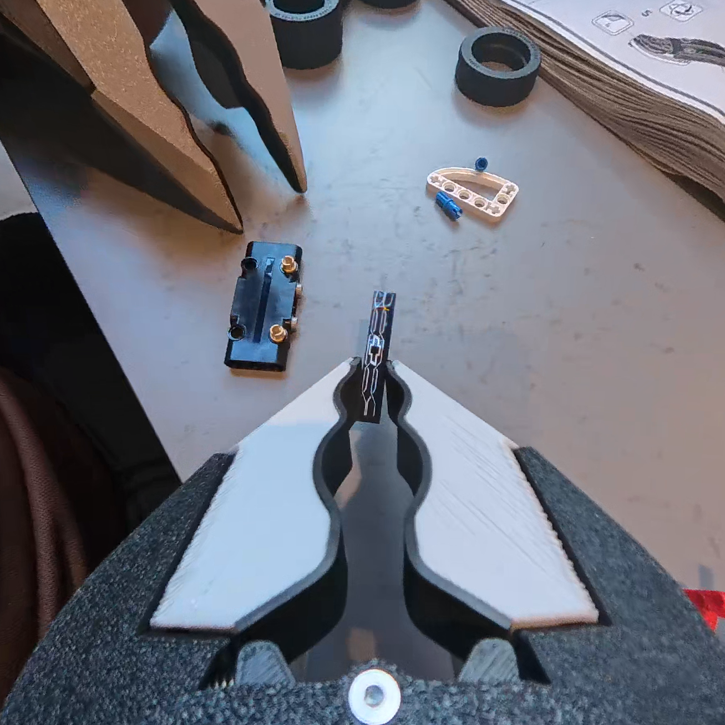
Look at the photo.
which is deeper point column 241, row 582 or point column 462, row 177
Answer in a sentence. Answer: Of the two, point column 241, row 582 and point column 462, row 177, the farther is point column 462, row 177.
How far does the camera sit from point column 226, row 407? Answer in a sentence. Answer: From the look of it, point column 226, row 407 is 17.1 centimetres from the camera.
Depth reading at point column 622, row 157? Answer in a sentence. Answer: Looking through the camera, point column 622, row 157 is about 23.4 centimetres away.
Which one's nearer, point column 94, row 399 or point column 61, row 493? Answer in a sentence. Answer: Comparing point column 94, row 399 and point column 61, row 493, the smaller distance from the camera belongs to point column 61, row 493.
